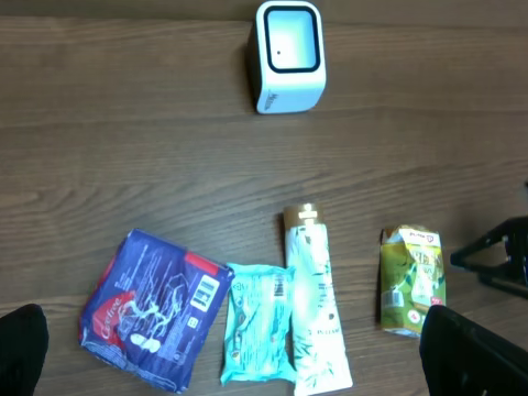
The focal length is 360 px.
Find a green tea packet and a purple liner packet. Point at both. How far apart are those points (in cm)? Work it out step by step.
Green tea packet: at (414, 286), depth ≈ 41.8 cm
Purple liner packet: at (152, 308), depth ≈ 34.3 cm
Offset in the image plane ≈ 29.2 cm
Depth offset = 41.8 − 34.3 = 7.5 cm
Total distance = √(offset in the image plane² + depth offset²) = √(29.2² + 7.5²) = 30.1 cm
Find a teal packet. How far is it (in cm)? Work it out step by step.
Location: (256, 362)
Edge pixels: (227, 323), (289, 322)
Apparent size = √((289 − 227)² + (323 − 322)²) = 62 px
Real size ≈ 7.0 cm
Depth = focal length × real size ÷ apparent size = 360 × 7.0 ÷ 62 = 40.6 cm
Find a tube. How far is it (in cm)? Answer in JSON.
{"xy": [318, 337], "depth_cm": 38.9}
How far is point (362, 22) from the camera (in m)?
0.59
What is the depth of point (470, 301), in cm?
47.2
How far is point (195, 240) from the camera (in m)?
0.43
